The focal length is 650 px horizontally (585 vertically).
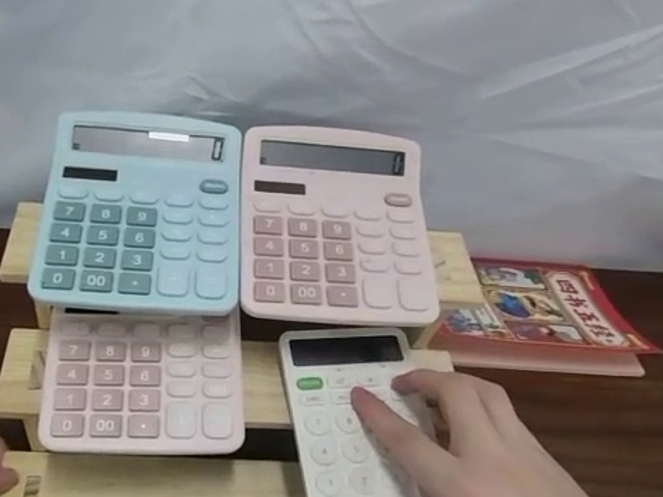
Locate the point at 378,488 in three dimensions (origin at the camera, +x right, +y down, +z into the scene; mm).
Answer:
(27, 153, 375)

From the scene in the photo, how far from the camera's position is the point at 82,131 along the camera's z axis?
0.402 m

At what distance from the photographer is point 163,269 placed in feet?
1.200

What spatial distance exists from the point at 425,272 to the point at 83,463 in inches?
10.14

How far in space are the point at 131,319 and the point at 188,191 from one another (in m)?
0.097

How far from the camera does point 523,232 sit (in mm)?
669

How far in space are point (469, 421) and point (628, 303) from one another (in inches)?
16.90

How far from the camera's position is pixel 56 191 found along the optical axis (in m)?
0.381

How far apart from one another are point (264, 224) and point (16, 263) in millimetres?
151

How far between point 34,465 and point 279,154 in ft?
0.906

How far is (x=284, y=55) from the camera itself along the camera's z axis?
18.04 inches

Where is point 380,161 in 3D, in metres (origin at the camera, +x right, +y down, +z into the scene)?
(0.031, -0.063, 0.450)

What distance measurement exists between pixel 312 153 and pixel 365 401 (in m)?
0.181

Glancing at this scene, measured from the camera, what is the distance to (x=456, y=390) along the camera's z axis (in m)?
0.372

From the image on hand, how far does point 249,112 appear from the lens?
492 mm

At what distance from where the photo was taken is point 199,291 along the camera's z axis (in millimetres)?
366

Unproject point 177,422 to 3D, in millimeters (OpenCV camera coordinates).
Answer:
(-89, 112, 363)

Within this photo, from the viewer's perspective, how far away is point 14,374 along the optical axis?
0.370 metres
